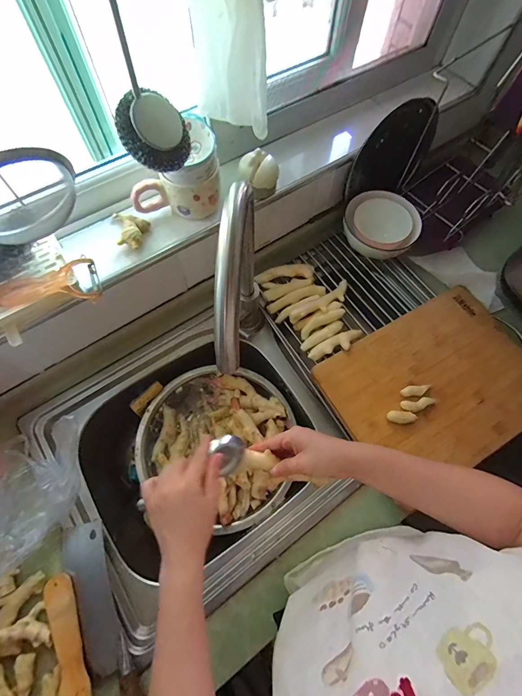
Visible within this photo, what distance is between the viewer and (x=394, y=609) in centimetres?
29.2

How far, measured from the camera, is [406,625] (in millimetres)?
269

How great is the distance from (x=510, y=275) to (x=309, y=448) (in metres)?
0.54

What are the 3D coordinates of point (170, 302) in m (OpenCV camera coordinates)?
(-0.170, -0.086, 0.632)

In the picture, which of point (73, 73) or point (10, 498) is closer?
point (73, 73)

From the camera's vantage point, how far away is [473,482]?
1.263 feet

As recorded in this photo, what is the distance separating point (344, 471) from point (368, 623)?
0.480 ft

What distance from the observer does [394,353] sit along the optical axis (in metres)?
0.62

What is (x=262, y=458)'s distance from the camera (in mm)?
443

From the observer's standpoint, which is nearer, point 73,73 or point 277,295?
point 73,73

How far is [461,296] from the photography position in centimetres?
67.1

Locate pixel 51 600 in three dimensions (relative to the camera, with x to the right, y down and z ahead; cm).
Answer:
(-29.6, 35.6, 48.6)

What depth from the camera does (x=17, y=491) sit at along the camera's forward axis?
494 mm

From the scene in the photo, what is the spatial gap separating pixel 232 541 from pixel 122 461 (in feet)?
0.95

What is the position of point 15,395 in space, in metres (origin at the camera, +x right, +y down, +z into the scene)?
(-0.408, 0.079, 0.563)

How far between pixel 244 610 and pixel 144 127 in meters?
0.65

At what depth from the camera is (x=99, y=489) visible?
26.97 inches

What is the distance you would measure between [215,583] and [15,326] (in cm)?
46.7

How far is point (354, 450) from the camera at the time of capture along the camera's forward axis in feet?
1.35

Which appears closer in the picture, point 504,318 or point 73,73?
point 73,73

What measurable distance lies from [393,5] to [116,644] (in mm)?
1384

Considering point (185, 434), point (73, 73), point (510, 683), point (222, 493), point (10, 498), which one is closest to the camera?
point (510, 683)

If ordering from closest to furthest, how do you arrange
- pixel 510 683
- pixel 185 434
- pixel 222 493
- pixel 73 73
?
1. pixel 510 683
2. pixel 73 73
3. pixel 222 493
4. pixel 185 434
